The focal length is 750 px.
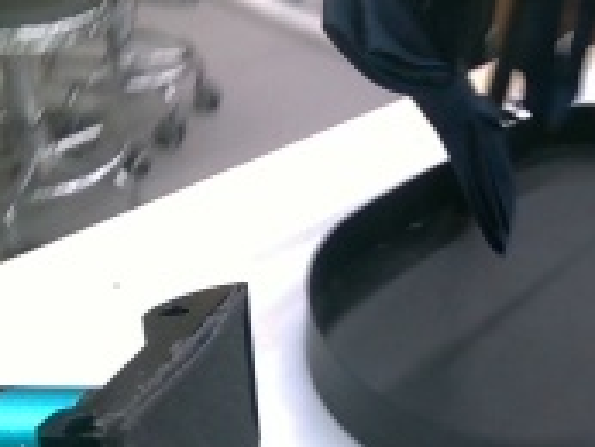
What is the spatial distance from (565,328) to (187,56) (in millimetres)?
1751

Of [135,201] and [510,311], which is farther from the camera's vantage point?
[135,201]

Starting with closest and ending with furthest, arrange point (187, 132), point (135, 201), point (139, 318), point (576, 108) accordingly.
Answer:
point (139, 318) → point (576, 108) → point (135, 201) → point (187, 132)

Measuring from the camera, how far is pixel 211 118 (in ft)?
6.32

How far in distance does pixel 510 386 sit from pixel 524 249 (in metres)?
0.10

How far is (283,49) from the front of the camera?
7.601 feet

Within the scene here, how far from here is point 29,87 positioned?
4.712 ft

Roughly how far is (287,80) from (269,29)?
0.38 meters

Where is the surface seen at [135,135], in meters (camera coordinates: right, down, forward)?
(-0.344, -0.189, 1.783)

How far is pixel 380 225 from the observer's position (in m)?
0.36

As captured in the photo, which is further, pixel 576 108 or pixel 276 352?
pixel 576 108

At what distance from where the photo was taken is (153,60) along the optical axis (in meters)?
1.96

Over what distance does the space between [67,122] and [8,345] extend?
1338 mm

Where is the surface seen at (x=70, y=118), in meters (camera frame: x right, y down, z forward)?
(-0.440, -0.204, 1.638)

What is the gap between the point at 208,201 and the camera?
408mm

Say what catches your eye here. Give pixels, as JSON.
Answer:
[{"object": "dark blue cloth", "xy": [435, 46]}]

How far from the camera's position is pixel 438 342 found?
0.32 meters

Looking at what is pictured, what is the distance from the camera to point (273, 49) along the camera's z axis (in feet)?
7.59
